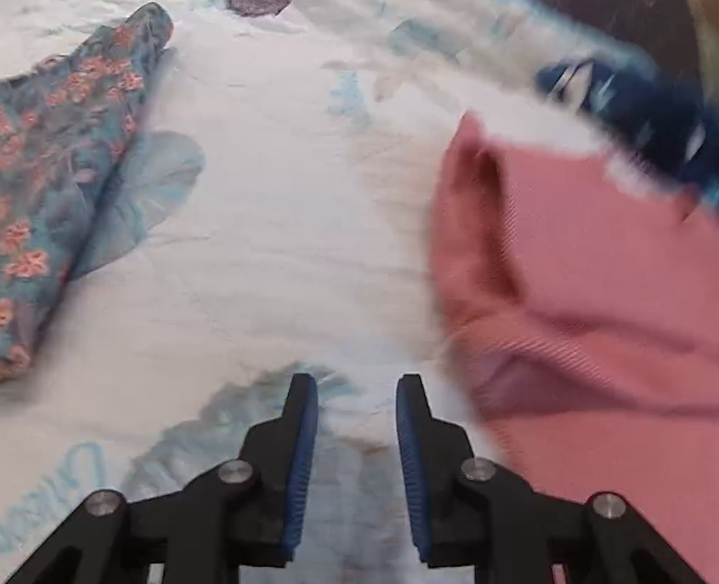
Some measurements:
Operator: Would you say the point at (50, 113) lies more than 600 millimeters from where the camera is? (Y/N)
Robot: N
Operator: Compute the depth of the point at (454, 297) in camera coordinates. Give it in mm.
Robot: The camera is 164 millimeters from the point at (454, 297).
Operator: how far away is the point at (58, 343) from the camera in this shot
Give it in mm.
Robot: Estimated at 136 millimeters.
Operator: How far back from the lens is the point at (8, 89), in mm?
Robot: The camera is 248 millimeters from the point at (8, 89).
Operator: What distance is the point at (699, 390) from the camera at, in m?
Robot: Somewhere near 0.163 meters.
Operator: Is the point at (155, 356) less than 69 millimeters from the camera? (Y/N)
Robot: N
